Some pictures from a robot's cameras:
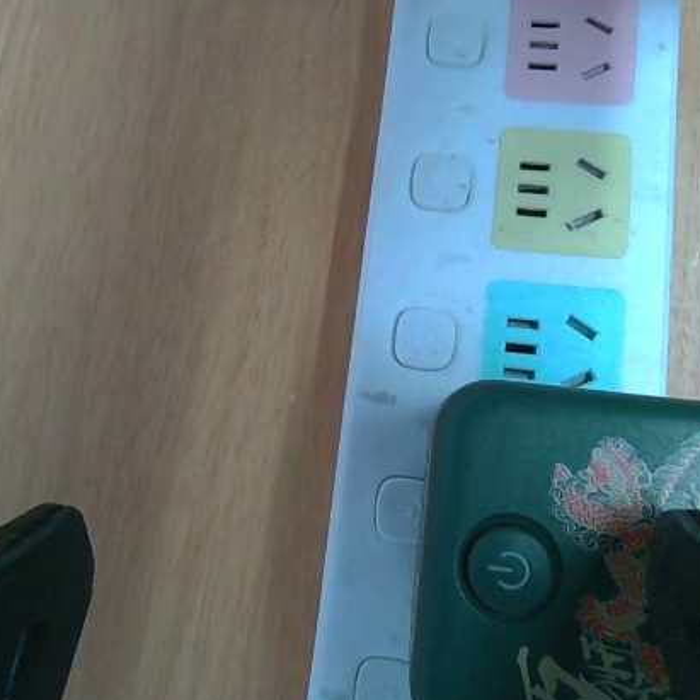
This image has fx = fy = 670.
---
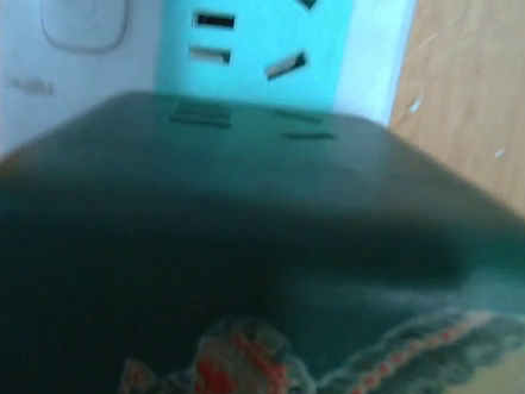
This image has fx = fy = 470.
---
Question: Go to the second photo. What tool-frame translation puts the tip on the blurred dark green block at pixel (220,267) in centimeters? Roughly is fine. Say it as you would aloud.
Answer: right: zero centimetres, up: four centimetres and back: four centimetres

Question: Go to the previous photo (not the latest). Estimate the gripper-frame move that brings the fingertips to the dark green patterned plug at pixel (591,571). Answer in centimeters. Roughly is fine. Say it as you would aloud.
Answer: right: three centimetres, down: one centimetre and forward: zero centimetres

